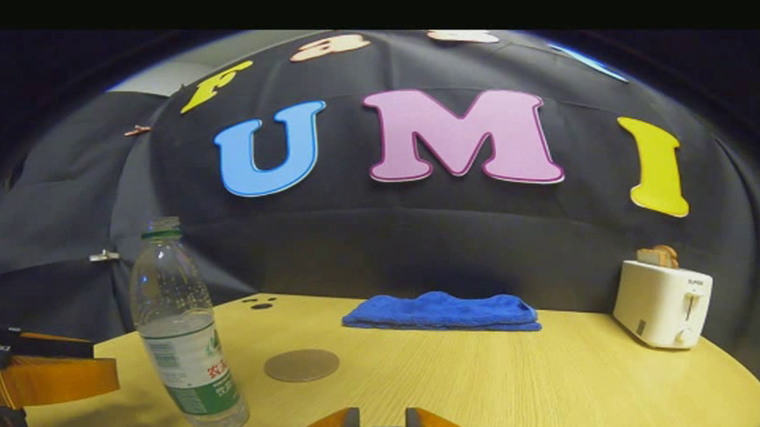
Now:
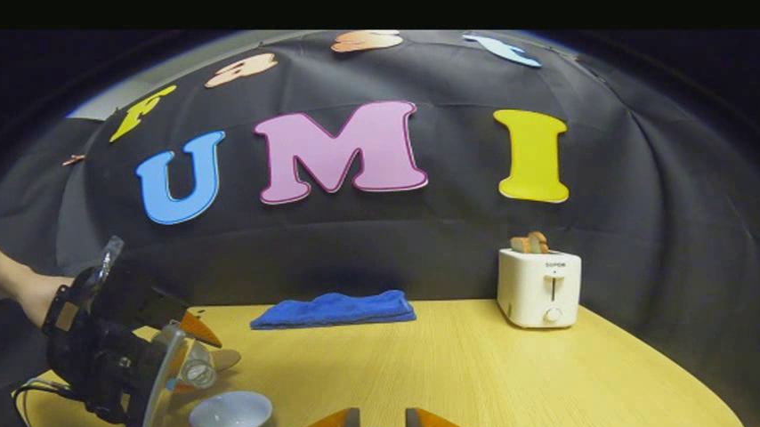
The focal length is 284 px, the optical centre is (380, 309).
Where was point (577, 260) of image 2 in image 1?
[709, 279]
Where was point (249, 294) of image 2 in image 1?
[337, 285]
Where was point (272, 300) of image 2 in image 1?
[364, 294]
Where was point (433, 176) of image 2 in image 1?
[568, 173]
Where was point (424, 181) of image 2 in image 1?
[560, 177]
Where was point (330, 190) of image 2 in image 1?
[456, 173]
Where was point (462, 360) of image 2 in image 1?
[614, 382]
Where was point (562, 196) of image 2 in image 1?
[684, 211]
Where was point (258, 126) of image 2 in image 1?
[367, 99]
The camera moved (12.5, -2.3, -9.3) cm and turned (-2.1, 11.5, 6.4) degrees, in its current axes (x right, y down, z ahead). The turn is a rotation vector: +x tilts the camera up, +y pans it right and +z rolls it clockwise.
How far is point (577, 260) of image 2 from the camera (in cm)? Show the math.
Match in image 1: (709, 279)
Lens distortion: too large to triangulate
Estimated depth: about 40.9 cm
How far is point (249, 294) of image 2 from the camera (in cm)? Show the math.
Match in image 1: (337, 285)
Lens distortion: too large to triangulate
Estimated depth: about 74.4 cm
